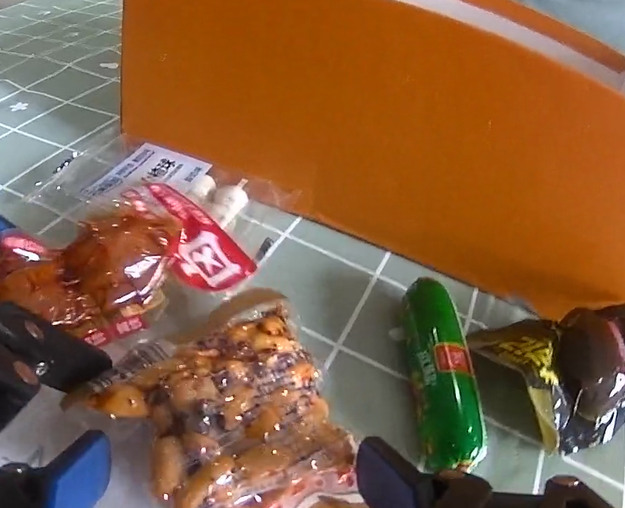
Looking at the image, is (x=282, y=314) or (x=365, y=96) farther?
(x=365, y=96)

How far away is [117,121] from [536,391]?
0.279 metres

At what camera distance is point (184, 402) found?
140 millimetres

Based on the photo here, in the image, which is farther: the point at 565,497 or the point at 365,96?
the point at 365,96

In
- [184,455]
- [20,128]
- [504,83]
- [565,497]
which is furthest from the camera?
[20,128]

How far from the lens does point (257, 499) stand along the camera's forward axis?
12.0 cm

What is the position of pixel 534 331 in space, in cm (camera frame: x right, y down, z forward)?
(9.3, 2.9, 20.5)

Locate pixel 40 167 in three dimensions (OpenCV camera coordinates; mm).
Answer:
(-147, -52, 259)

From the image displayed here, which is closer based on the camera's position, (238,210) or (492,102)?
(492,102)

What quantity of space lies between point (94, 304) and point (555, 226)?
0.192 meters

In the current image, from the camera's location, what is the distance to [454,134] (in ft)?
0.699

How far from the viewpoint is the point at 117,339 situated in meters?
0.158

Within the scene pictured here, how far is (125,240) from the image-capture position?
16.8cm

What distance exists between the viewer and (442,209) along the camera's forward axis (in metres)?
0.235

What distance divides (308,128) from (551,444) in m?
0.165

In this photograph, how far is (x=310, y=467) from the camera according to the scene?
12.7 cm

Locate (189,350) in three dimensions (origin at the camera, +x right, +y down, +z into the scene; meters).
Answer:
(-0.037, 0.029, 0.155)

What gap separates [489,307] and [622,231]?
7.6 centimetres

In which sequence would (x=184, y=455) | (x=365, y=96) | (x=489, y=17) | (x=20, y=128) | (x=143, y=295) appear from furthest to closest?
(x=489, y=17) → (x=20, y=128) → (x=365, y=96) → (x=143, y=295) → (x=184, y=455)

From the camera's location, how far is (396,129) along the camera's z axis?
22.1 centimetres

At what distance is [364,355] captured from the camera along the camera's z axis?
20.4cm

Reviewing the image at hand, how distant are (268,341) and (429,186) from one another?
0.115m
